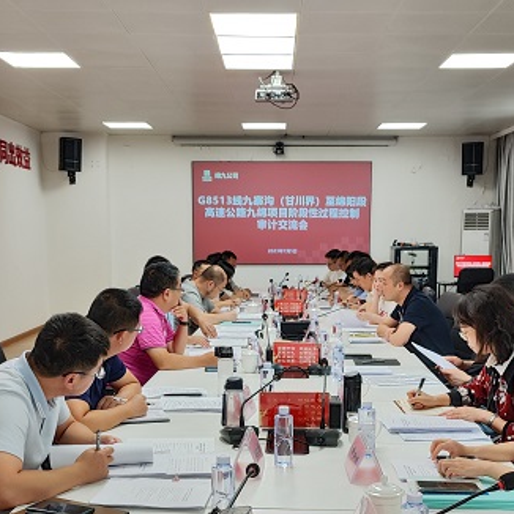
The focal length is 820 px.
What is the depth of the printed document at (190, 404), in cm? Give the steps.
Edge pixels: (158, 404), (221, 403)
Actual size across the view ≈ 24.8 cm
Apparent size = √((221 - 158)² + (404 - 403)²) = 63 px
Distance = focal length × actual size / apparent size = 820 × 24.8 / 63 = 322.8 cm
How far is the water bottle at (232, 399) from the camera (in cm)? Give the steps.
Edge pixels: (235, 376), (232, 428)
Actual size across the view ≈ 19.3 cm
Apparent size = √((235 - 232)² + (428 - 376)²) = 52 px
Distance = focal length × actual size / apparent size = 820 × 19.3 / 52 = 304.3 cm
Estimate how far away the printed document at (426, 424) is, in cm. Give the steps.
Edge pixels: (381, 424), (475, 424)
Actual size across the view ≈ 33.0 cm
Apparent size = 475 - 381 = 94 px
Distance = focal length × actual size / apparent size = 820 × 33.0 / 94 = 287.9 cm
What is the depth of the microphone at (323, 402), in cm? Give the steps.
Edge pixels: (329, 369), (309, 446)
Actual size across the view ≈ 27.0 cm
Apparent size = √((329 - 309)² + (446 - 369)²) = 80 px
Distance = focal length × actual size / apparent size = 820 × 27.0 / 80 = 276.8 cm
